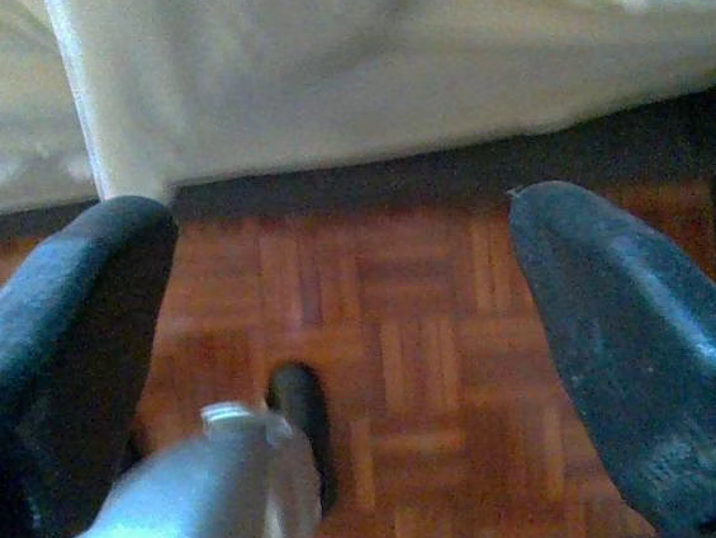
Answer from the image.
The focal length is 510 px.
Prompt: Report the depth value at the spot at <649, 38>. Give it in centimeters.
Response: The spot at <649, 38> appears at a camera distance of 22.5cm.

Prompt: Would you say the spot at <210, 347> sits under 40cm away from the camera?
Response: nope

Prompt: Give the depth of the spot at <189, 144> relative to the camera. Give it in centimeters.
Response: The range from the camera to the spot at <189, 144> is 18.7cm.

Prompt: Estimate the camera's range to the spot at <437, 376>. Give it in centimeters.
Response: From where the picture was taken, the spot at <437, 376> is about 64.7cm away.

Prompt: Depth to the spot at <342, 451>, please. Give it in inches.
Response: The spot at <342, 451> has a depth from the camera of 25.7in.

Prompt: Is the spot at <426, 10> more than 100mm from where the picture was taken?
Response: yep

